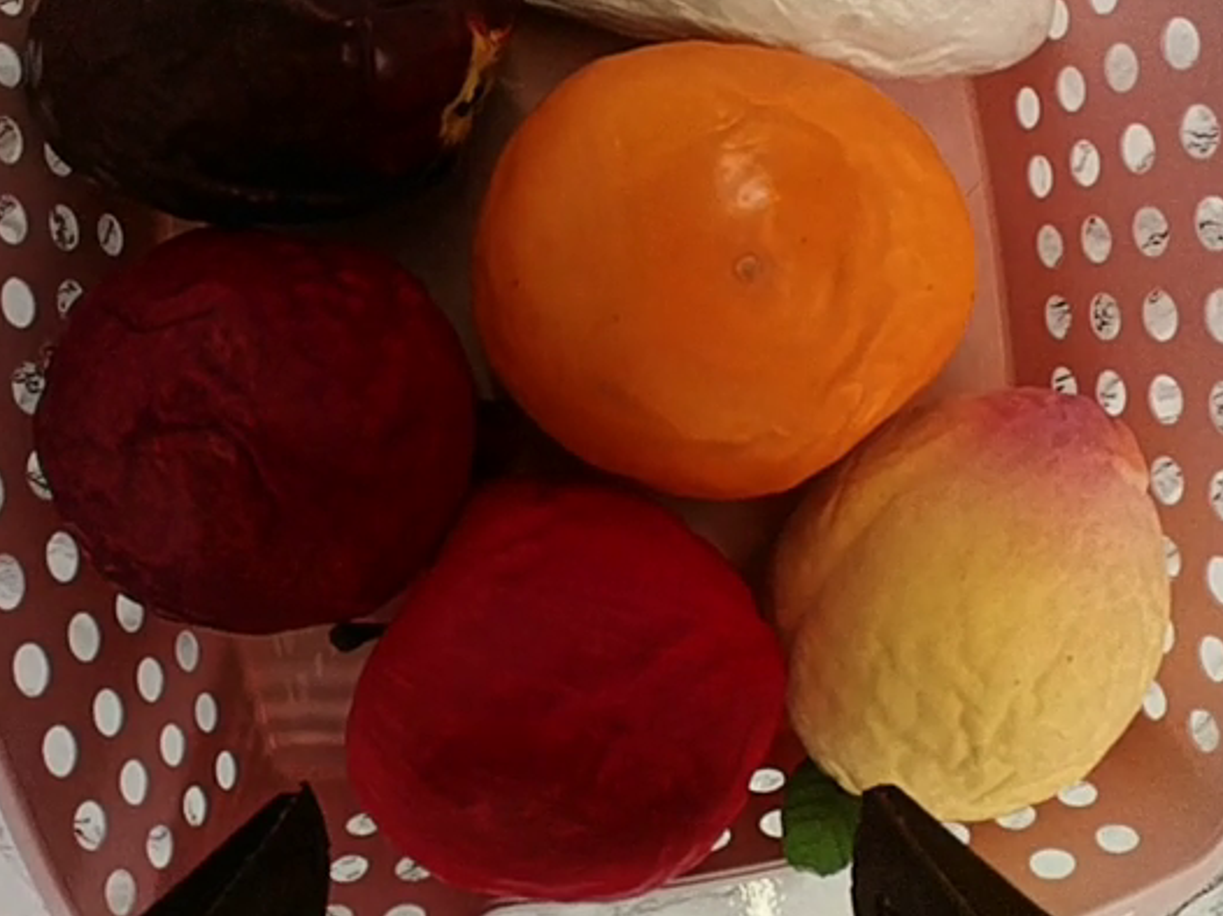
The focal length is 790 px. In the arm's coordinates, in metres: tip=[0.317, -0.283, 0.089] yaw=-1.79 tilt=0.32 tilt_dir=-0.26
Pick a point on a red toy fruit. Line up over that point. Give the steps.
Red toy fruit: at (568, 703)
Going straight down, the gripper lands at: (586, 813)
Offset right in the image ≈ -0.002 m
Offset up in the image ≈ 0.017 m
Image right, in the arm's axes = (cos(yaw), sin(yaw)) = (cos(-1.79), sin(-1.79)) = (-0.217, -0.976)
Image up, in the arm's axes = (-sin(yaw), cos(yaw)) = (0.976, -0.217)
Move = offset right × image right + offset up × image up = -0.002 × (-0.217, -0.976) + 0.017 × (0.976, -0.217) = (0.017, -0.002) m
Goal = tip + move = (0.317, -0.283) + (0.017, -0.002) = (0.334, -0.285) m
Length of the move = √(0.017² + (-0.002)²) = 0.017 m
Lined up before moving (within 0.02 m)? 0.017 < 0.02, so yes
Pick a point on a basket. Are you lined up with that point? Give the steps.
Basket: at (1119, 163)
Going straight down, the gripper lands at: (586, 813)
Offset right in the image ≈ 0.099 m
Offset up in the image ≈ 0.097 m
Image right, in the arm's axes = (cos(yaw), sin(yaw)) = (cos(-1.79), sin(-1.79)) = (-0.217, -0.976)
Image up, in the arm's axes = (-sin(yaw), cos(yaw)) = (0.976, -0.217)
Move = offset right × image right + offset up × image up = 0.099 × (-0.217, -0.976) + 0.097 × (0.976, -0.217) = (0.073, -0.118) m
Goal = tip + move = (0.317, -0.283) + (0.073, -0.118) = (0.390, -0.401) m
Length of the move = √(0.073² + (-0.118)²) = 0.139 m
Lined up (within 0.02 m)? 0.139 ≥ 0.02, so no
